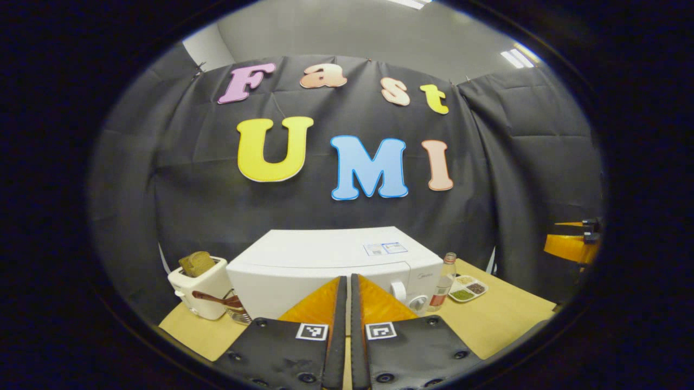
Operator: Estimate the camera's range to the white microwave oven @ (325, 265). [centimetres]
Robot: 29.3 centimetres
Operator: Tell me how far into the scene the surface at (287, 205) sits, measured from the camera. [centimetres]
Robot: 70.8 centimetres
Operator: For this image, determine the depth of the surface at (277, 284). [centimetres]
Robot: 24.8 centimetres
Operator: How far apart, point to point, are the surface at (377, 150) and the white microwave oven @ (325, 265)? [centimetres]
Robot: 67.4 centimetres
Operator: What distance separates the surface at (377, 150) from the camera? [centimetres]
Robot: 80.0 centimetres
